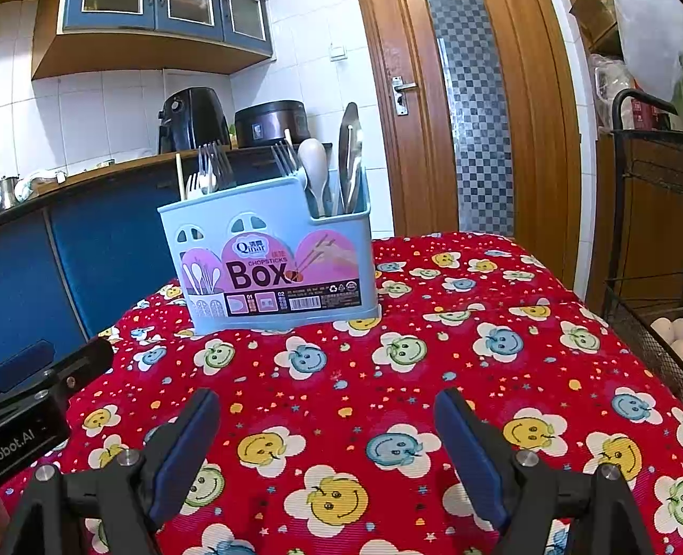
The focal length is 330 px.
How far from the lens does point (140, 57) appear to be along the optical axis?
87.5 cm

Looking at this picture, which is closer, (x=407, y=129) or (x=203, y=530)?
(x=203, y=530)

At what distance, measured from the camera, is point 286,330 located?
0.284 metres

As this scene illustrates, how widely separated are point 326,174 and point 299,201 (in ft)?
0.206

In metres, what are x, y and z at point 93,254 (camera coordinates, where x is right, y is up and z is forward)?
(-0.513, 0.060, 0.533)

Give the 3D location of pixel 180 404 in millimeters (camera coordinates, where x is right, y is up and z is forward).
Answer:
(-117, -90, 202)

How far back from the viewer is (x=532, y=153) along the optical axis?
110.9 cm

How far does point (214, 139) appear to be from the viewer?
102.8 cm

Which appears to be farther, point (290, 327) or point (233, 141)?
point (233, 141)

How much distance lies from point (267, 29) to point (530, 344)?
1.767 metres

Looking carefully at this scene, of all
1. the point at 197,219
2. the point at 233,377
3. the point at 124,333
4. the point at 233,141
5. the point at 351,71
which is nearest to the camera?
the point at 233,377

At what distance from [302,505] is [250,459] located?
0.044m

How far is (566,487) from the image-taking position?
5.5 centimetres

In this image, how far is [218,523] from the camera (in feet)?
0.369

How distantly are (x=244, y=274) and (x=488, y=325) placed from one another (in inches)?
7.94

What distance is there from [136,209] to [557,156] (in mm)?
1465

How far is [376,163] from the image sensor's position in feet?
4.629

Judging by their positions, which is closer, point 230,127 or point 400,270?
point 400,270

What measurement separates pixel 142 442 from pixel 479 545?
200mm

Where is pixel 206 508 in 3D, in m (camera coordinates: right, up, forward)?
(-0.066, -0.113, 0.120)

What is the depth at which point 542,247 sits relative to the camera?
48.22 inches

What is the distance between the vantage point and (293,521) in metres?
0.115

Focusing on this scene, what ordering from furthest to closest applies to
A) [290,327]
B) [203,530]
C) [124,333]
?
[124,333] > [290,327] > [203,530]
